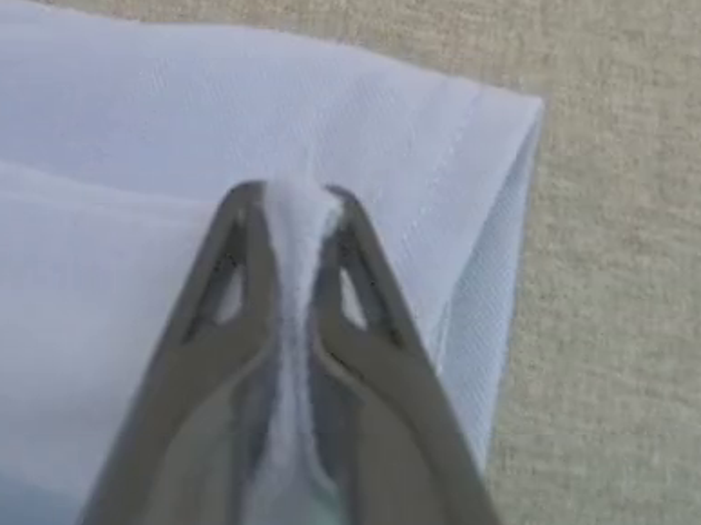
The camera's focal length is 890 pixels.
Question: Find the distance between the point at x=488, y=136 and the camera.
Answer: 6.6 inches

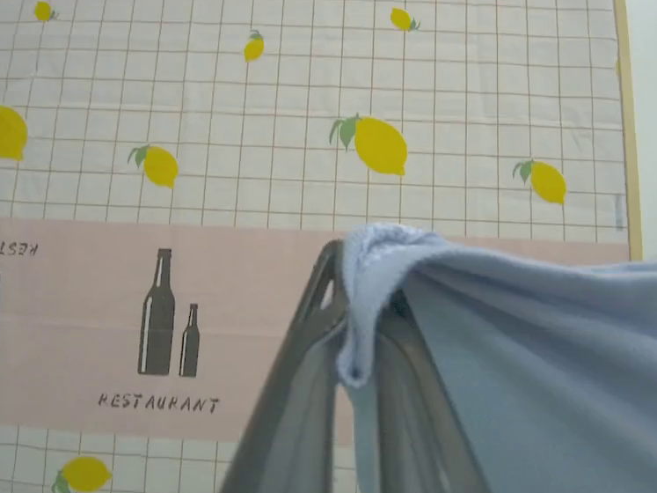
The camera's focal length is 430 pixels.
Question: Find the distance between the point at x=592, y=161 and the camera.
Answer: 23.7 inches

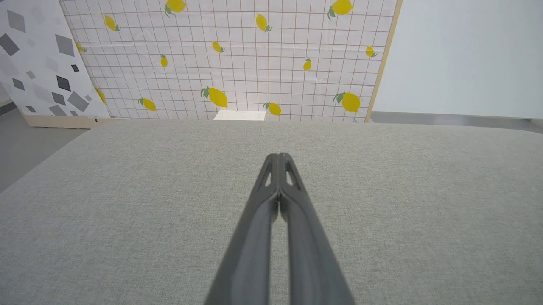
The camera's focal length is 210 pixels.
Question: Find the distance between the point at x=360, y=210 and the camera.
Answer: 9.6 inches

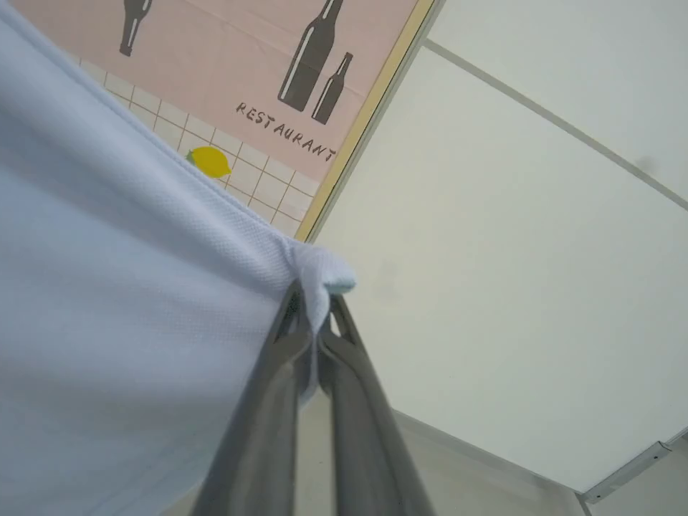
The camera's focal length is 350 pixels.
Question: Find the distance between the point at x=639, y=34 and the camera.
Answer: 21.6 inches

